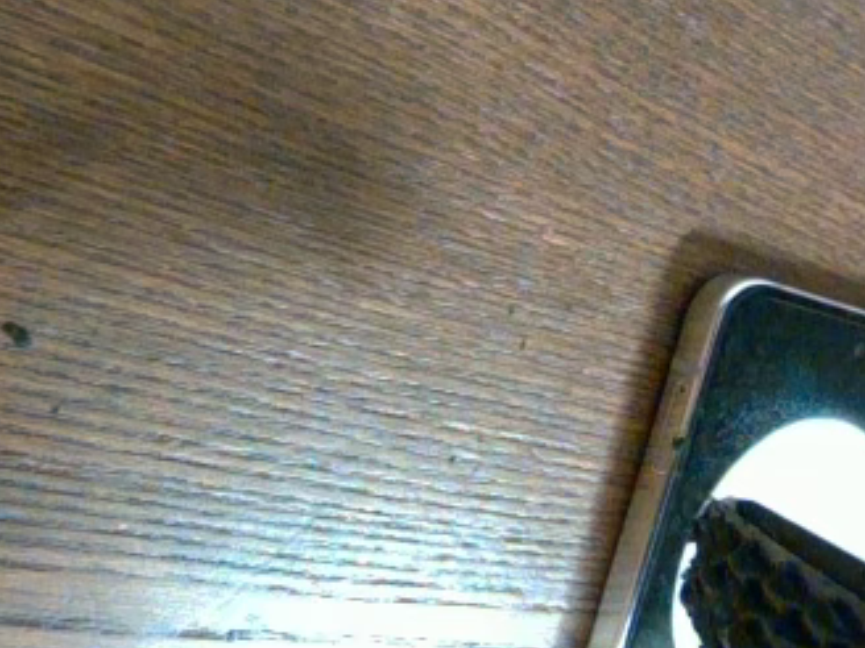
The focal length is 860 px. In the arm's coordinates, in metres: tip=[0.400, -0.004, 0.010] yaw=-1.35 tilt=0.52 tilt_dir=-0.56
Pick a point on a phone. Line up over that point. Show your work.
Phone: pixel (818, 393)
Spot straight below the gripper: (242, 469)
Offset right in the image ≈ 0.102 m
Offset up in the image ≈ 0.002 m
Image right, in the arm's axes = (cos(yaw), sin(yaw)) = (cos(-1.35), sin(-1.35)) = (0.219, -0.976)
Image up, in the arm's axes = (-sin(yaw), cos(yaw)) = (0.976, 0.219)
Move = offset right × image right + offset up × image up = 0.102 × (0.219, -0.976) + 0.002 × (0.976, 0.219) = (0.024, -0.099) m
New position = tip + move = (0.400, -0.004) + (0.024, -0.099) = (0.424, -0.103) m
Distance to move = √(0.024² + (-0.099)²) = 0.102 m
Lined up before the move (within 0.02 m)? 0.102 ≥ 0.02, so no
